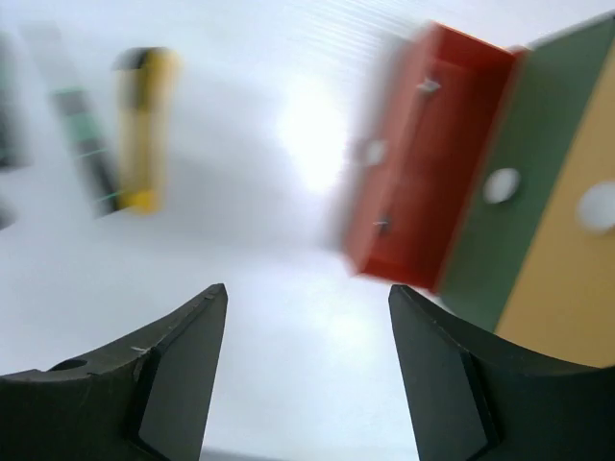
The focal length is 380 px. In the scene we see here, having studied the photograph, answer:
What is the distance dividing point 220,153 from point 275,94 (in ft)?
0.218

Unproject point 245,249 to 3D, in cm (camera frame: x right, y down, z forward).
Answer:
(-5.9, 1.4, 33.8)

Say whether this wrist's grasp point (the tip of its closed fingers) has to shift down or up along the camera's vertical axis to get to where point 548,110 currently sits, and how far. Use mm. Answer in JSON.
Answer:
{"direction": "up", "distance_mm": 94}

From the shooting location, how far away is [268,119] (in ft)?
1.032

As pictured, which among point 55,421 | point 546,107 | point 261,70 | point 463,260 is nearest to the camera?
point 55,421

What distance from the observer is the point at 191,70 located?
29.8cm

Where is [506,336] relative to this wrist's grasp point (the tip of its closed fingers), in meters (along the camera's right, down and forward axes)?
(0.105, 0.031, 0.049)

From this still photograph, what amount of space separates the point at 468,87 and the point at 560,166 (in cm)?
16.5

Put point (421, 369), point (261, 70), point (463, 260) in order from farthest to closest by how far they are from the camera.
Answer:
point (261, 70) → point (463, 260) → point (421, 369)

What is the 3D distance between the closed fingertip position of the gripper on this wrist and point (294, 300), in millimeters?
211

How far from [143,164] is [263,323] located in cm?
17.6

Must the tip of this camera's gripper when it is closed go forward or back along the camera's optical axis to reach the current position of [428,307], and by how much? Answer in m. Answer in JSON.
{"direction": "back", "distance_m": 0.035}

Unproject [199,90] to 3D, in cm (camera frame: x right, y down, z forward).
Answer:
(-9.1, -11.5, 30.2)

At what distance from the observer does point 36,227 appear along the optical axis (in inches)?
12.22

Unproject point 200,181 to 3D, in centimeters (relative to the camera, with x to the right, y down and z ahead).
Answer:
(-9.4, -4.4, 31.9)

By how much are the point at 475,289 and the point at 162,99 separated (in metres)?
0.270

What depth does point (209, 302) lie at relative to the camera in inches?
4.92

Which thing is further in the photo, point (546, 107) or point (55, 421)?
point (546, 107)

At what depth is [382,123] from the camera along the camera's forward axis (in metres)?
0.326

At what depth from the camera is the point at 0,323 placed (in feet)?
1.067

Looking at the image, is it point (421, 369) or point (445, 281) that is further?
point (445, 281)

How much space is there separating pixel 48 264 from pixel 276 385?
234 mm

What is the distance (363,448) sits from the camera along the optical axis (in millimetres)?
407

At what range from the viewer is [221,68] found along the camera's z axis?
0.987 ft

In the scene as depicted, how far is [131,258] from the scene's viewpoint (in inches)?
12.86

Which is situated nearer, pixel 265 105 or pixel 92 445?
pixel 92 445
